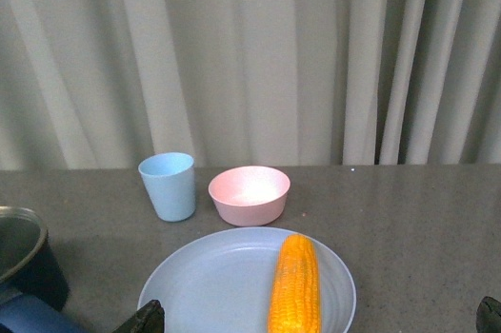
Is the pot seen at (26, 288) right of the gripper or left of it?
Should be left.

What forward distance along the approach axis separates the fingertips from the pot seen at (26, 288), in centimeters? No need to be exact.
20 cm ahead.

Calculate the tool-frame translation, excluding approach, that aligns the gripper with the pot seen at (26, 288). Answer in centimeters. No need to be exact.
Move the gripper 26 cm to the left and 16 cm down.

